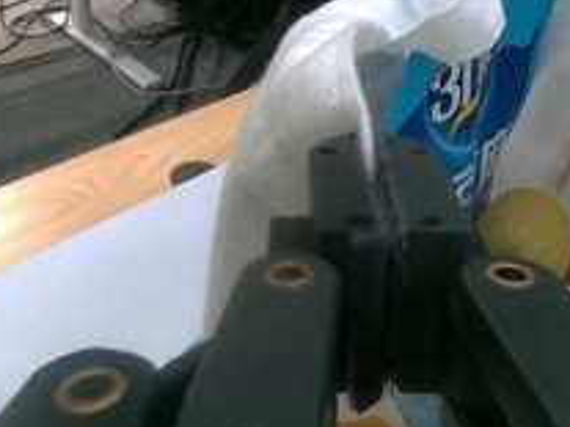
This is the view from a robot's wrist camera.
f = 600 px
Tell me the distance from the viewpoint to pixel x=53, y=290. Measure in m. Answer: 0.401
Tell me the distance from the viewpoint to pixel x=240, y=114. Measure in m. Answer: 0.631
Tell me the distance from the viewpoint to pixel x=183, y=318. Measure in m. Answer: 0.398
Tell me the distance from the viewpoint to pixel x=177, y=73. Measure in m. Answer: 1.888
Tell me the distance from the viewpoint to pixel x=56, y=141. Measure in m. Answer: 1.551
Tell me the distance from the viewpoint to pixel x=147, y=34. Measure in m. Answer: 2.032
